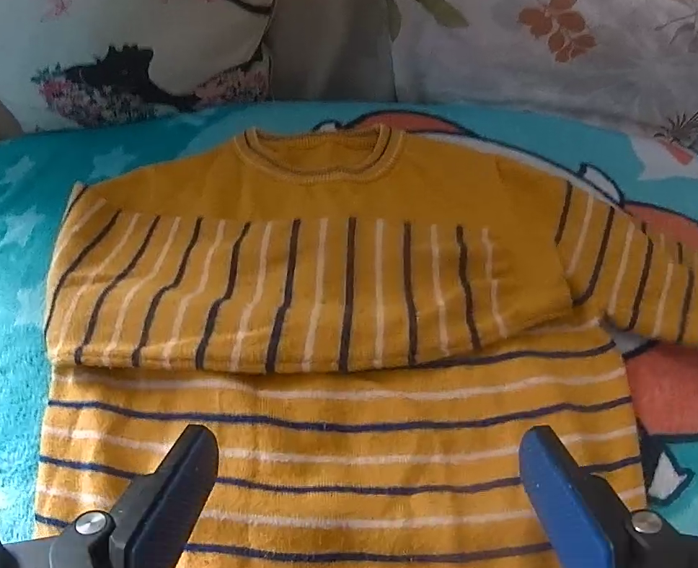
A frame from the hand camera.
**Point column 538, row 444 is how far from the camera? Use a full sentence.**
The camera's distance to point column 538, row 444 comes out to 0.107 metres.

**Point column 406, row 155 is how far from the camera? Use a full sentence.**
From the lens, point column 406, row 155 is about 0.379 metres away.

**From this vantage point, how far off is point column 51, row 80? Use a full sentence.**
From the lens, point column 51, row 80 is about 0.336 metres away.

